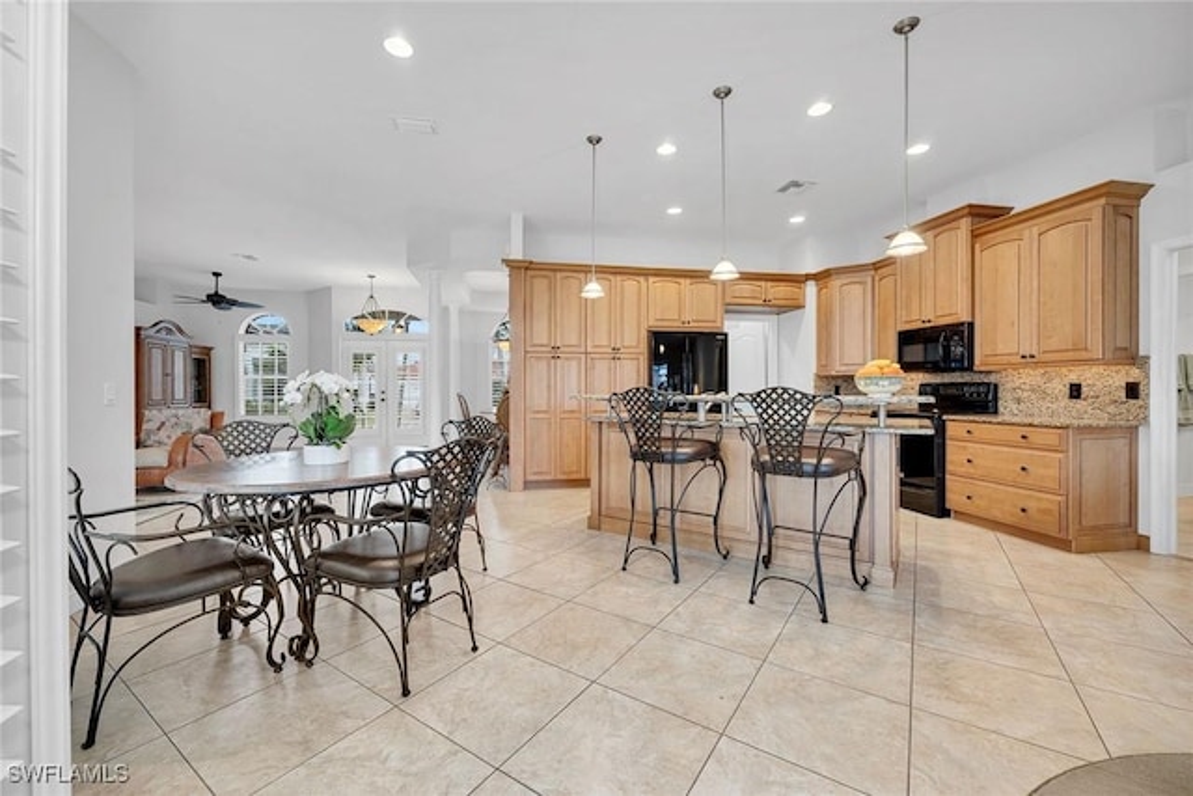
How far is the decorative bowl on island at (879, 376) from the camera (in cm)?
267.4
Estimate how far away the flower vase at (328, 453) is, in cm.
237.3
